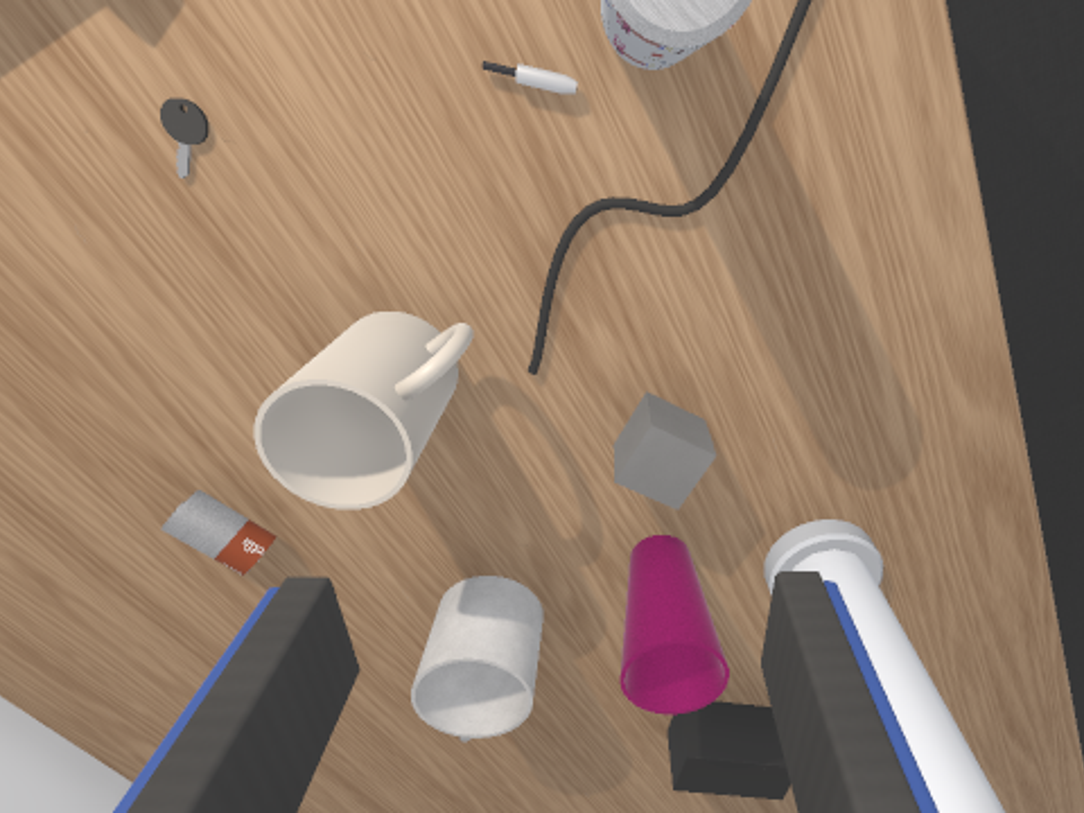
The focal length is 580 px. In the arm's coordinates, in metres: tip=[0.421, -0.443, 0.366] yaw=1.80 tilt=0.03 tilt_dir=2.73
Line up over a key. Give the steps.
Key: pixel (184, 129)
Spot straight below the gripper: (592, 249)
Gap right in the picture ≈ -0.216 m
Gap up in the picture ≈ 0.064 m
Picture right, in the arm's axes = (cos(yaw), sin(yaw)) = (cos(1.80), sin(1.80)) = (-0.227, 0.974)
Picture up, in the arm's axes = (-sin(yaw), cos(yaw)) = (-0.974, -0.227)
Move = gap right × picture right + gap up × picture up = -0.216 × (-0.227, 0.974) + 0.064 × (-0.974, -0.227) = (-0.013, -0.225) m
New position = tip + move = (0.421, -0.443) + (-0.013, -0.225) = (0.408, -0.668) m
Distance to move = √((-0.013)² + (-0.225)²) = 0.225 m
Already lined up (within 0.02 m)? 0.225 ≥ 0.02, so no
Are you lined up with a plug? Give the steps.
Plug: pixel (536, 77)
Spot straight below the gripper: (592, 249)
Gap right in the picture ≈ -0.027 m
Gap up in the picture ≈ 0.090 m
Picture right, in the arm's axes = (cos(yaw), sin(yaw)) = (cos(1.80), sin(1.80)) = (-0.227, 0.974)
Picture up, in the arm's axes = (-sin(yaw), cos(yaw)) = (-0.974, -0.227)
Move = gap right × picture right + gap up × picture up = -0.027 × (-0.227, 0.974) + 0.090 × (-0.974, -0.227) = (-0.082, -0.047) m
New position = tip + move = (0.421, -0.443) + (-0.082, -0.047) = (0.339, -0.490) m
Distance to move = √((-0.082)² + (-0.047)²) = 0.095 m
Lined up (within 0.02 m)? 0.095 ≥ 0.02, so no
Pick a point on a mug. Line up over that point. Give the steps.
Mug: pixel (348, 430)
Spot straight below the gripper: (592, 249)
Gap right in the picture ≈ -0.151 m
Gap up in the picture ≈ -0.101 m
Picture right, in the arm's axes = (cos(yaw), sin(yaw)) = (cos(1.80), sin(1.80)) = (-0.227, 0.974)
Picture up, in the arm's axes = (-sin(yaw), cos(yaw)) = (-0.974, -0.227)
Move = gap right × picture right + gap up × picture up = -0.151 × (-0.227, 0.974) + (-0.101) × (-0.974, -0.227) = (0.133, -0.124) m
New position = tip + move = (0.421, -0.443) + (0.133, -0.124) = (0.554, -0.567) m
Distance to move = √(0.133² + (-0.124)²) = 0.182 m
Already lined up (within 0.02 m)? 0.182 ≥ 0.02, so no
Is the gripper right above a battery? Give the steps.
Battery: pixel (220, 531)
Spot straight below the gripper: (592, 249)
Gap right in the picture ≈ -0.261 m
Gap up in the picture ≈ -0.187 m
Picture right, in the arm's axes = (cos(yaw), sin(yaw)) = (cos(1.80), sin(1.80)) = (-0.227, 0.974)
Picture up, in the arm's axes = (-sin(yaw), cos(yaw)) = (-0.974, -0.227)
Move = gap right × picture right + gap up × picture up = -0.261 × (-0.227, 0.974) + (-0.187) × (-0.974, -0.227) = (0.241, -0.212) m
New position = tip + move = (0.421, -0.443) + (0.241, -0.212) = (0.662, -0.655) m
Distance to move = √(0.241² + (-0.212)²) = 0.321 m
Lined up (within 0.02 m)? 0.321 ≥ 0.02, so no
